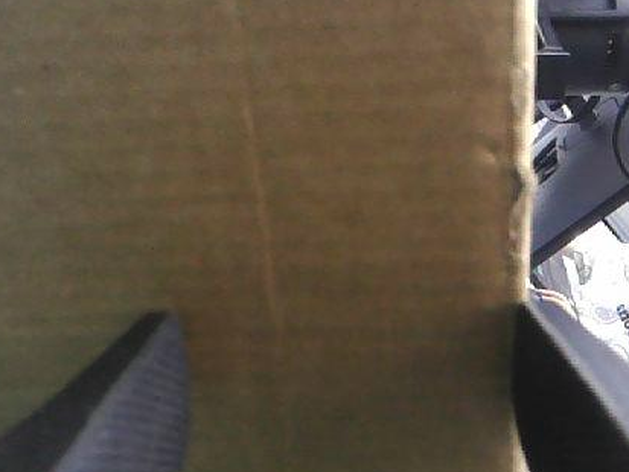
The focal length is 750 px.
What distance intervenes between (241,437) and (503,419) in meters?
0.042

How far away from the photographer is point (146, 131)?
10.8cm

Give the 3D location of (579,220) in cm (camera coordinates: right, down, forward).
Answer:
(40.0, -2.4, 112.8)

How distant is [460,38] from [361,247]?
34 millimetres

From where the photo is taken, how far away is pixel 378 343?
0.387 feet

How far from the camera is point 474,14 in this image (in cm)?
9.8

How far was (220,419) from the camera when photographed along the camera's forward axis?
125 mm

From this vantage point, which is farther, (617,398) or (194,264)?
(194,264)

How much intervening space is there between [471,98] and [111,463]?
6.4cm

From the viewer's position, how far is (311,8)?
0.326 ft

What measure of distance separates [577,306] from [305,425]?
193.5 centimetres

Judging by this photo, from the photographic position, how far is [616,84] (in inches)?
14.56

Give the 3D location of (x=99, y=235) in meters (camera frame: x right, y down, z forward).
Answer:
(-0.032, 0.000, 0.115)

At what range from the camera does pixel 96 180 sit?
0.367 feet

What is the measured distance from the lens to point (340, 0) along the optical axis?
9.9 centimetres

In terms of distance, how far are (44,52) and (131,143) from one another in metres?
0.017

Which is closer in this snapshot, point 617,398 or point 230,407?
point 617,398

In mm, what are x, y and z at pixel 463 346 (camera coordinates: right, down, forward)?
(23, 17, 117)

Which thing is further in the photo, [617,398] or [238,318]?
[238,318]

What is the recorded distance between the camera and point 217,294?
11.7 centimetres
